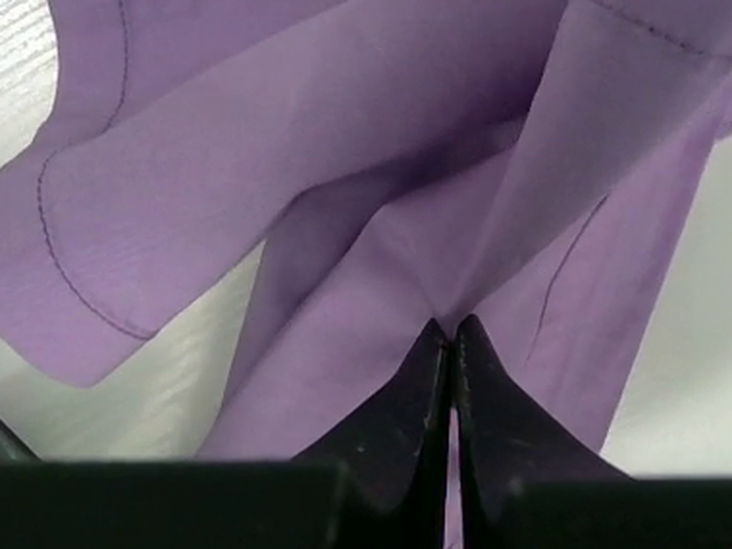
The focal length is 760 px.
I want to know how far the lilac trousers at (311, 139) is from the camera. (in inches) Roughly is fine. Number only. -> 8
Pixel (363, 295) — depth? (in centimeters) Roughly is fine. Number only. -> 20
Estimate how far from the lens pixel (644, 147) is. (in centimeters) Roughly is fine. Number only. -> 14
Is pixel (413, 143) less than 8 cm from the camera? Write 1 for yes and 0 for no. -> 0
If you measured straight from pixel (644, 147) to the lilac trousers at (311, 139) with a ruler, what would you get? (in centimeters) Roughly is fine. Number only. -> 10
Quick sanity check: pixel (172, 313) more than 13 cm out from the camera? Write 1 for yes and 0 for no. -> 1
